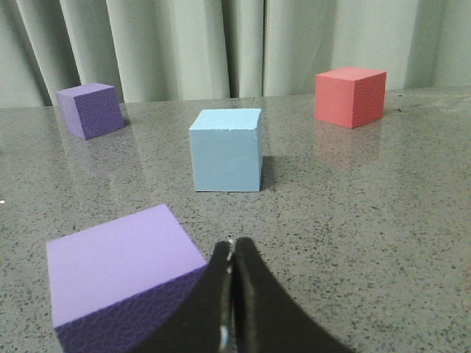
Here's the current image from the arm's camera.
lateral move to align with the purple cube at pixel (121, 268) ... 2.0 in to the left
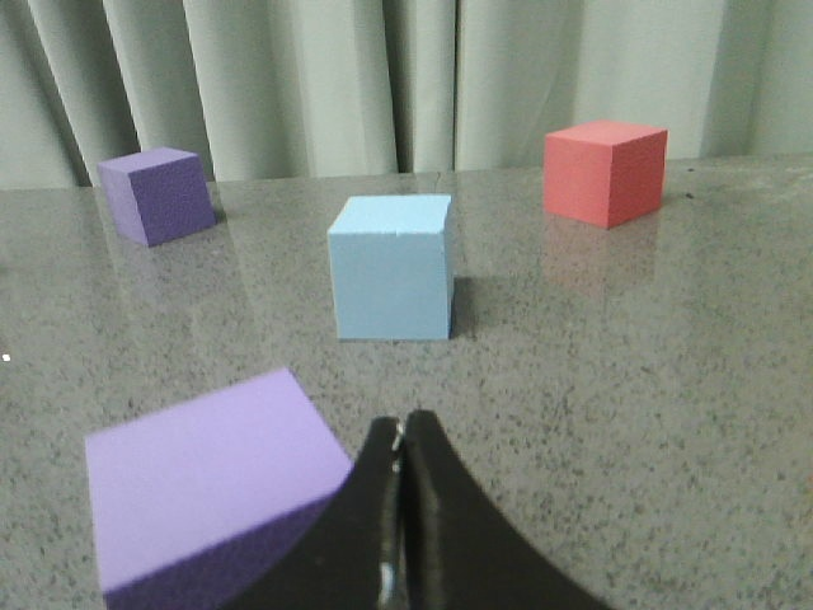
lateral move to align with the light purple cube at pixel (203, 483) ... 2.1 in to the left
